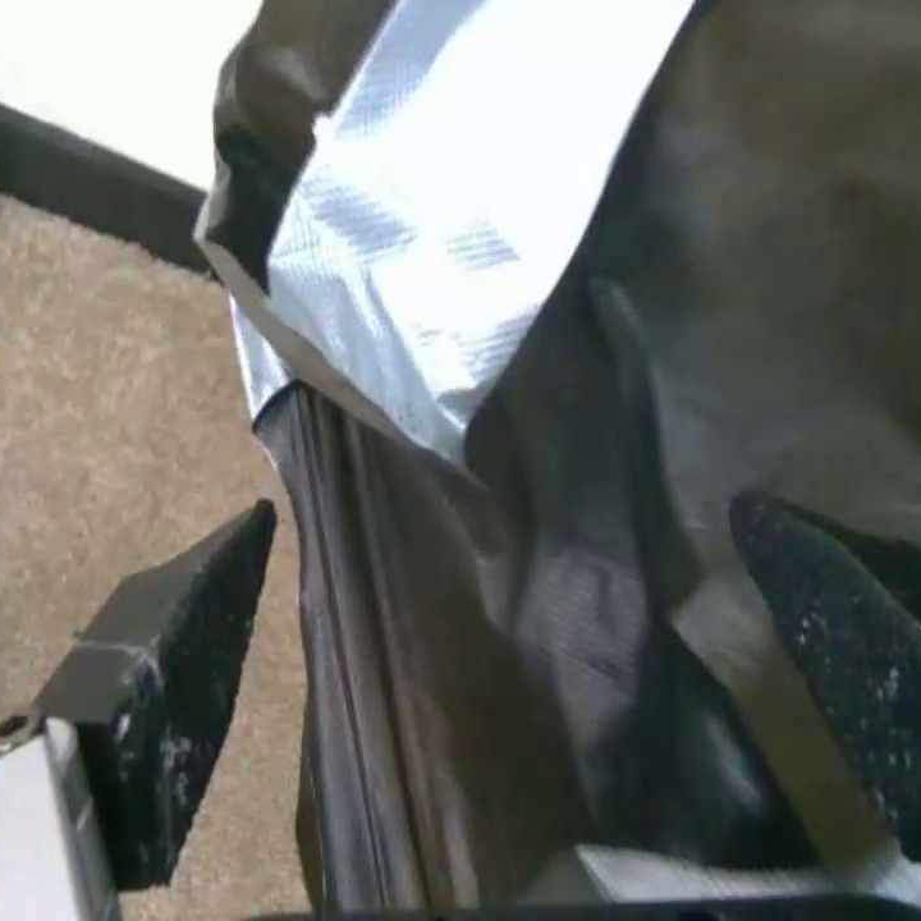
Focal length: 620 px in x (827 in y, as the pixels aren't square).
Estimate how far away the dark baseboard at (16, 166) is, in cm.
37.0
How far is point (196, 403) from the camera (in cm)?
40.4
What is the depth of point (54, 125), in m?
0.372
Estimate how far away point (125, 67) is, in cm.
36.1
